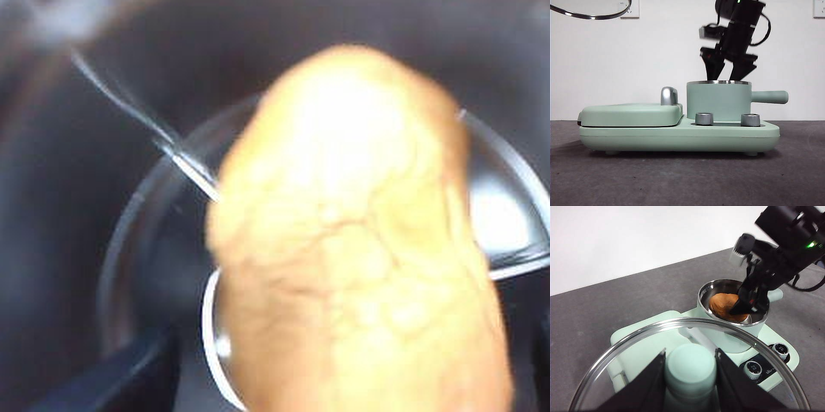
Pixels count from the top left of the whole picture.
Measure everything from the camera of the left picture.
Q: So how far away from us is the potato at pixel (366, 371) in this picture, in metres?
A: The estimated depth of the potato at pixel (366, 371) from the camera is 0.108 metres.
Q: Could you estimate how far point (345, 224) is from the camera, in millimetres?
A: Point (345, 224) sits 111 millimetres from the camera.
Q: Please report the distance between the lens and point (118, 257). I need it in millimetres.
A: Point (118, 257) appears at a camera distance of 163 millimetres.
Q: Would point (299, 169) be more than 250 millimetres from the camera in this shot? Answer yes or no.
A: no
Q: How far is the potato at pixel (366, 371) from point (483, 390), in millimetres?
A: The real-world distance between the potato at pixel (366, 371) and point (483, 390) is approximately 19 millimetres.
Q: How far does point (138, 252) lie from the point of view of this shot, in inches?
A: Point (138, 252) has a depth from the camera of 6.6 inches.
